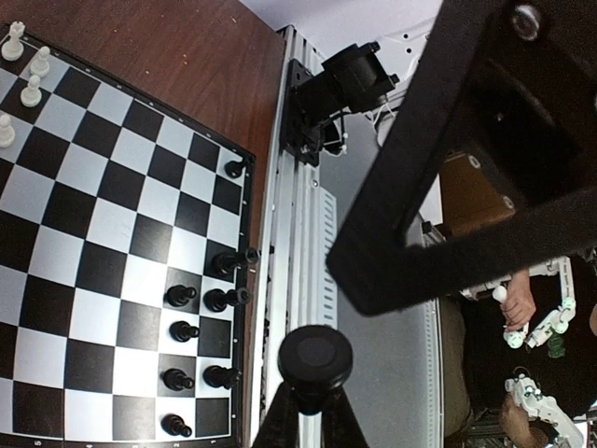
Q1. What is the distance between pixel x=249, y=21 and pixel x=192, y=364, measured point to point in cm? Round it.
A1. The Euclidean distance from pixel x=249, y=21 to pixel x=192, y=364 measures 48 cm.

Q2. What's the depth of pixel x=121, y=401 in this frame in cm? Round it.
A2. In this image, the depth of pixel x=121, y=401 is roughly 16 cm.

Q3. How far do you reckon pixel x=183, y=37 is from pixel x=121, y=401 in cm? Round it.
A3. In the real scene, pixel x=183, y=37 and pixel x=121, y=401 are separated by 36 cm, point to point.

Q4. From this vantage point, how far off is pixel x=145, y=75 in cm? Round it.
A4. The depth of pixel x=145, y=75 is 25 cm.

